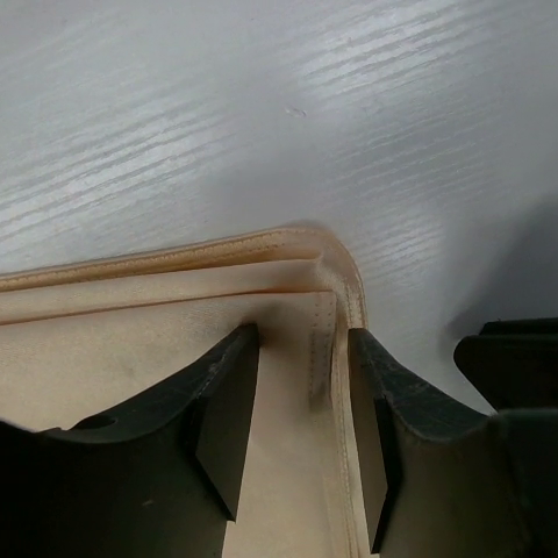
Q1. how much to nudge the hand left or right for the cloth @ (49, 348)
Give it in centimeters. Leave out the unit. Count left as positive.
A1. 8.9

